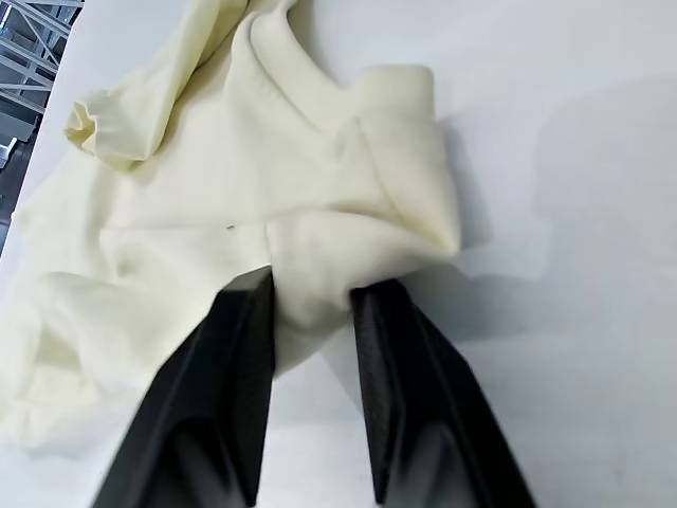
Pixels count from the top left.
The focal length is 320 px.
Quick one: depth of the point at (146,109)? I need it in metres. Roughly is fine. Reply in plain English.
From the lens, the point at (146,109) is about 0.20m away.

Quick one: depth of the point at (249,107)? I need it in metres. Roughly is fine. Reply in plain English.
From the lens, the point at (249,107) is about 0.14m away.

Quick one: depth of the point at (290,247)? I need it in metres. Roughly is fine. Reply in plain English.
From the lens, the point at (290,247) is about 0.08m away.

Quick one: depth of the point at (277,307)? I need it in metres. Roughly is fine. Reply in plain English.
From the lens, the point at (277,307) is about 0.08m away.

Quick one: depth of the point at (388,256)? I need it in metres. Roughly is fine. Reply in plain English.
From the lens, the point at (388,256) is about 0.07m away.

